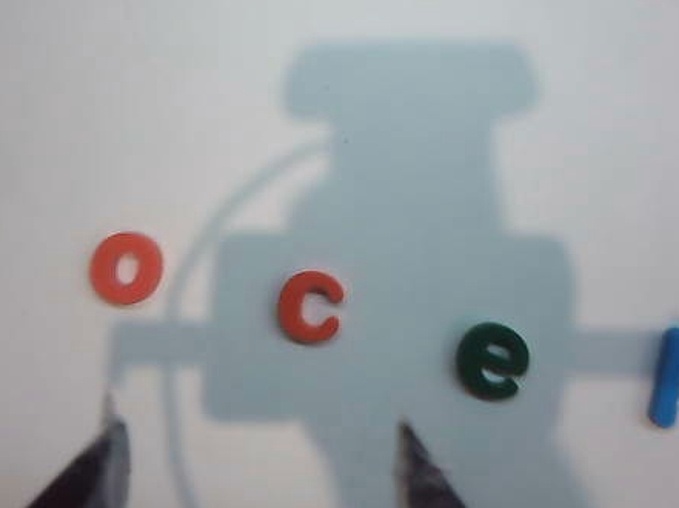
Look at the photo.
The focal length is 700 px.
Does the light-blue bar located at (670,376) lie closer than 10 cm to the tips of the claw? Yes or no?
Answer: no
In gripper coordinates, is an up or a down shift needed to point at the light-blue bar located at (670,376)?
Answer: down
